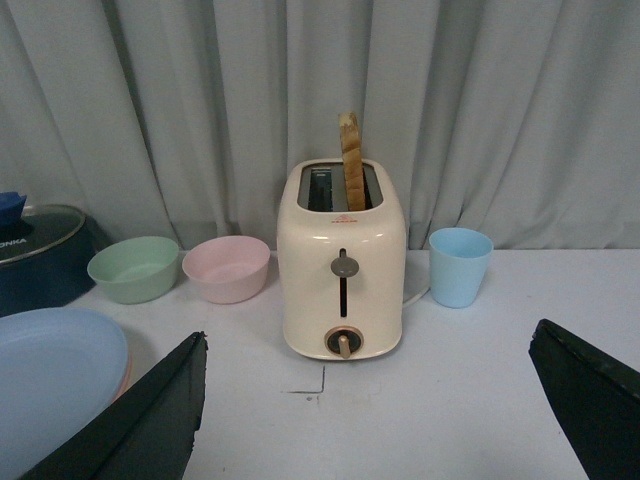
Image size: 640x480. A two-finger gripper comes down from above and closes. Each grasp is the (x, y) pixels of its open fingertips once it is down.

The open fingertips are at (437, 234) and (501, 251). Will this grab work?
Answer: No

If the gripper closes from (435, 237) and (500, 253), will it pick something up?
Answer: No

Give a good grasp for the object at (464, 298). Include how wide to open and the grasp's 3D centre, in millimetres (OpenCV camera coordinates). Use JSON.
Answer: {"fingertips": [[420, 254], [494, 267]], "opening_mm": 90, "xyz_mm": [172, 20, 502]}

